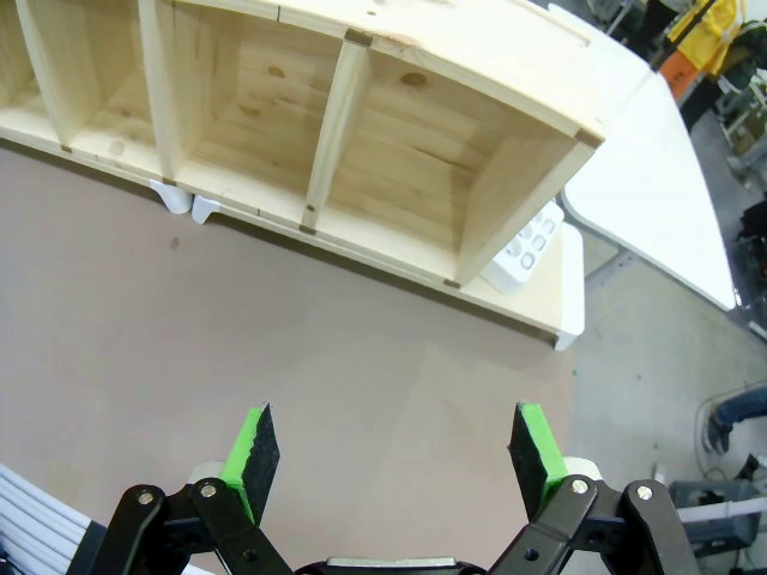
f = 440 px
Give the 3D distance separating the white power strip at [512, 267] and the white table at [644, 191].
65.1 cm

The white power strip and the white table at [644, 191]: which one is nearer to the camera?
the white power strip

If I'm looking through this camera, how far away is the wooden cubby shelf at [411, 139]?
57.7 cm

